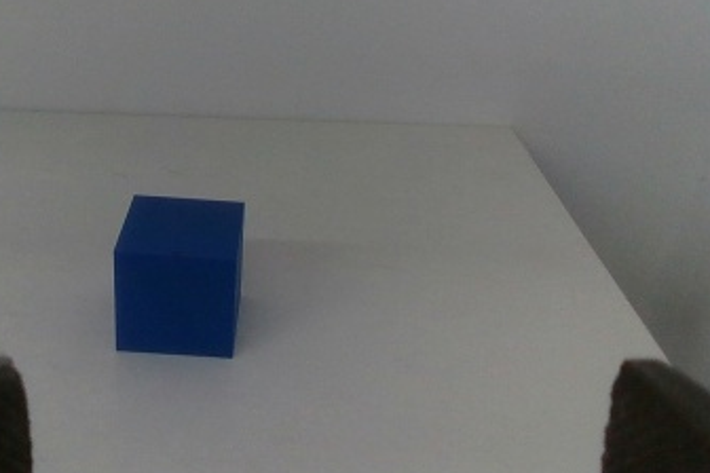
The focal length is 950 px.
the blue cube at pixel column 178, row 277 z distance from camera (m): 0.40
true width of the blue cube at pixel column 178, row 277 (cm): 5
